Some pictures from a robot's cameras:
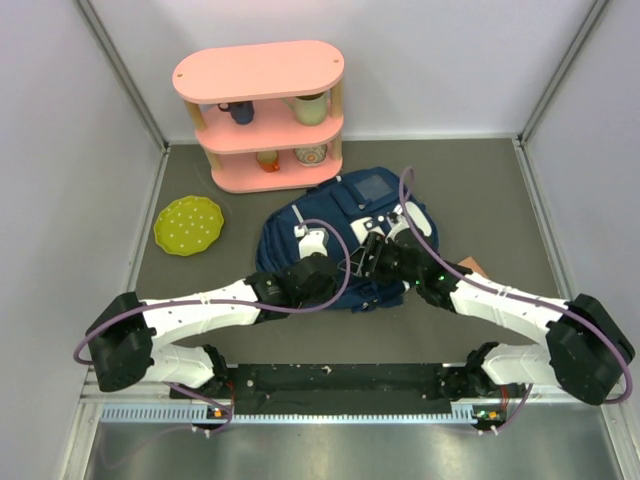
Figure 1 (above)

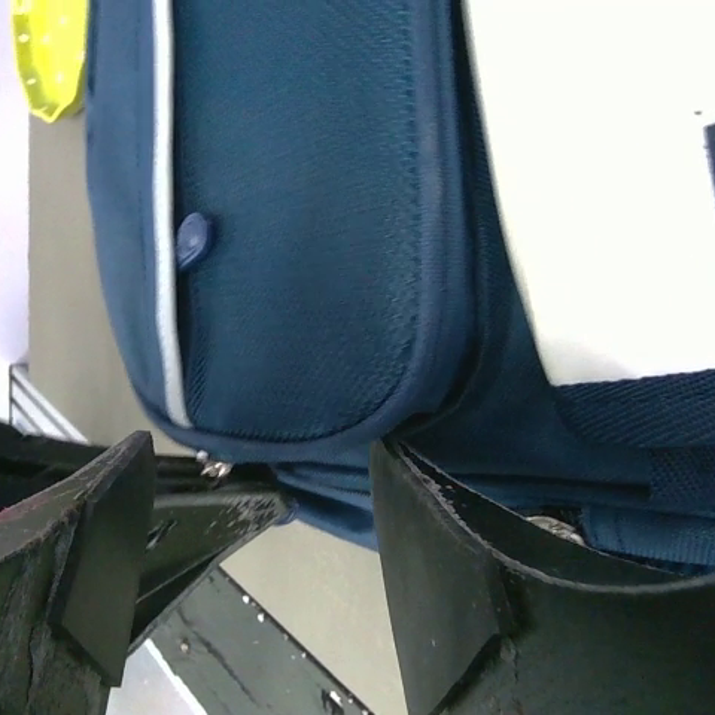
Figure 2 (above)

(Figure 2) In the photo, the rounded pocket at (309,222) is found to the right of the gripper.
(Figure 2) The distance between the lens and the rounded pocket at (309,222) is 148mm.
